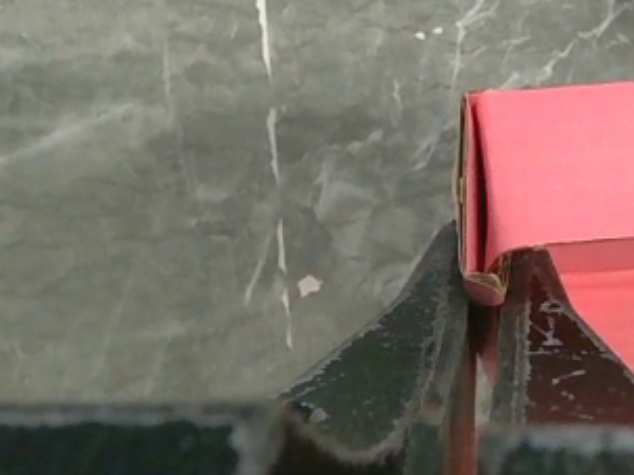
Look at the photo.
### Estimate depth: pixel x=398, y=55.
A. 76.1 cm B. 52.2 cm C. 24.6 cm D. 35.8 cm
D. 35.8 cm

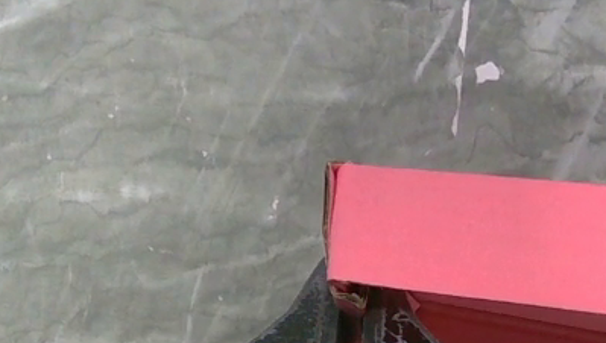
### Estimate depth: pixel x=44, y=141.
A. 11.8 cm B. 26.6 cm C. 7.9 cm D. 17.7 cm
D. 17.7 cm

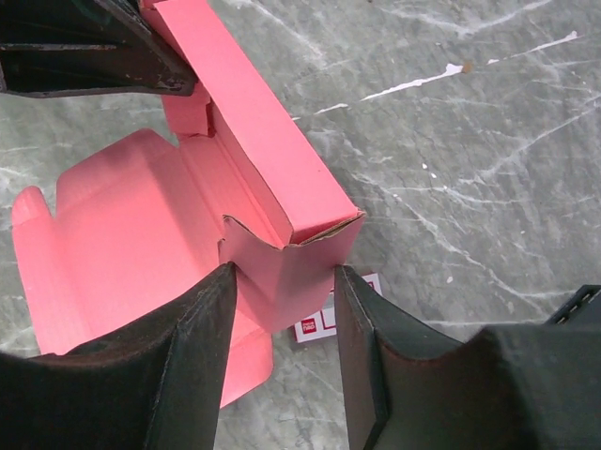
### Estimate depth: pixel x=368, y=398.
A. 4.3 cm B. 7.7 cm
B. 7.7 cm

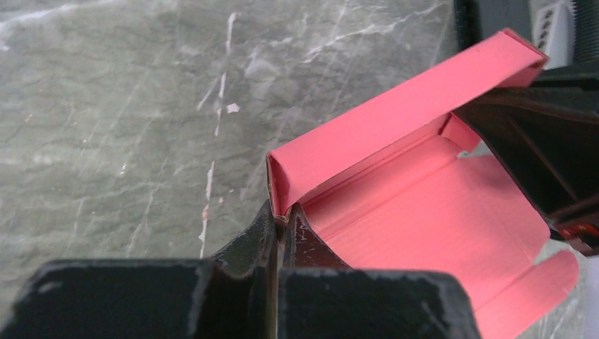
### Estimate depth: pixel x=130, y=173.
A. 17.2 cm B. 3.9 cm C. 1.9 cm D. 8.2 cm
A. 17.2 cm

